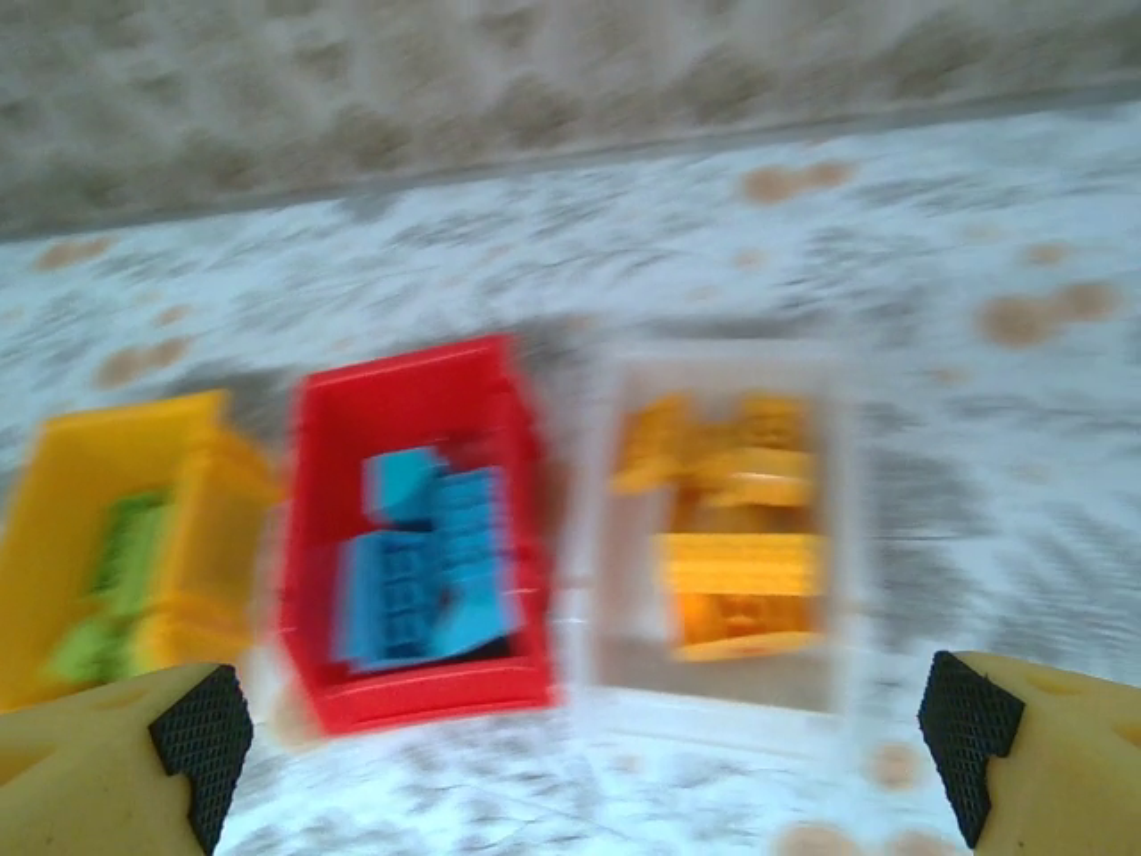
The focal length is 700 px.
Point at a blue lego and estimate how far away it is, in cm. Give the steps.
Pixel: (402, 477)
Edges: (403, 450), (403, 525)
Span in the image = 525 - 450 = 75 px
True span ≈ 3.9 cm
Distance = focal length * true span / span in the image = 700 * 3.9 / 75 = 36.4 cm
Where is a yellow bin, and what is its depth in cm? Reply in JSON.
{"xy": [175, 444], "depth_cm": 41.7}
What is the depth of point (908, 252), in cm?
43.0
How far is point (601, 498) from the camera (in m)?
0.31
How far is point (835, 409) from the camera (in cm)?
31.1
